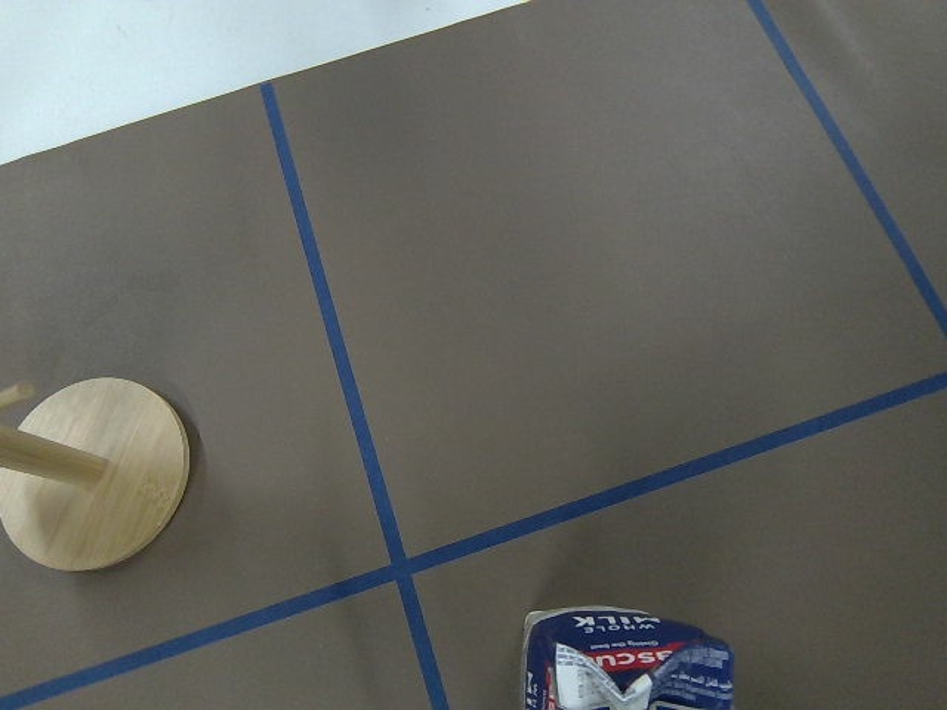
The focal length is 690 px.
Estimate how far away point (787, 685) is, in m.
0.407
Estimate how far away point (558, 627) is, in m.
0.288
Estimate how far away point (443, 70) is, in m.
0.558
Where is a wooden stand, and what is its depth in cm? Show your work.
Position in the image: (93, 465)
Opposite edges: (94, 380), (94, 568)
Size in pixels = 568 - 380 = 188 px
Physical size ≈ 12.6 cm
Depth = focal length · physical size / size in pixels = 690 · 12.6 / 188 = 46.2 cm
